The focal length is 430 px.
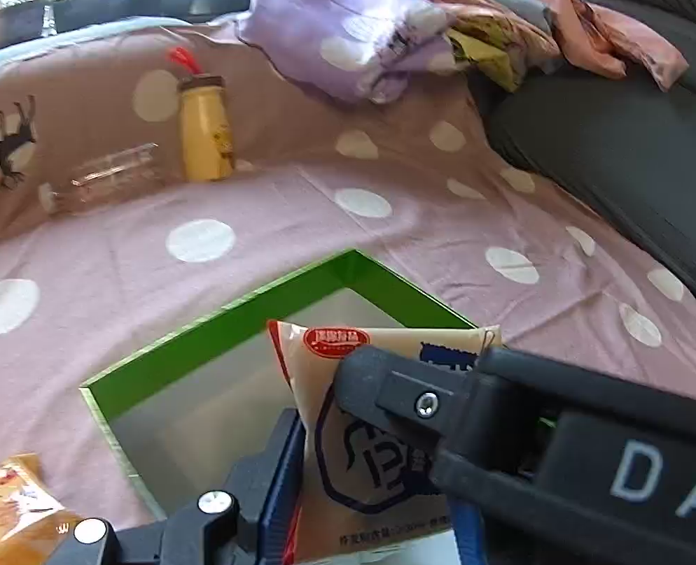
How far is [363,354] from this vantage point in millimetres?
101

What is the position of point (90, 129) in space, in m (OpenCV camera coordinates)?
(-0.323, -0.196, 0.444)

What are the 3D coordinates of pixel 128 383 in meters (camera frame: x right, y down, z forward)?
(-0.118, 0.052, 0.204)

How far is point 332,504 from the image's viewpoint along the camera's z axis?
98 millimetres

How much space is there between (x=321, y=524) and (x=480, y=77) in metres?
0.851

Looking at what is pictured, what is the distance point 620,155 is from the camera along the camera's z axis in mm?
617

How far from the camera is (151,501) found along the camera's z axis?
0.472ft

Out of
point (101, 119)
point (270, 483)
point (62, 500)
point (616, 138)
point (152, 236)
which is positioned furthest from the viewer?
point (616, 138)

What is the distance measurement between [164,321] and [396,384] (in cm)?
28.1

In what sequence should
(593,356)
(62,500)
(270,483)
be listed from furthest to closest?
(593,356), (62,500), (270,483)

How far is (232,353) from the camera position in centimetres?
26.0

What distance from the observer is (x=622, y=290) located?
48.6 cm

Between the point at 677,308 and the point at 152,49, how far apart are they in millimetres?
812

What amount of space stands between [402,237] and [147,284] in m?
0.265

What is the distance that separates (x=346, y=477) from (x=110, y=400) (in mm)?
160

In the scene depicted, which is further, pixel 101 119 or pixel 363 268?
pixel 101 119

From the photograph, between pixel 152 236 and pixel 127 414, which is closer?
pixel 127 414

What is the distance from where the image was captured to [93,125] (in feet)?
1.461

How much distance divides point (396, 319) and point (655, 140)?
63.6cm

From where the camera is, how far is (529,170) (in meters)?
0.739

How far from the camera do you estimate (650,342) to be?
40.6cm

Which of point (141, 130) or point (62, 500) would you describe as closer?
point (62, 500)

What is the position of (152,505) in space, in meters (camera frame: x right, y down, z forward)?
(-0.080, 0.086, 0.141)
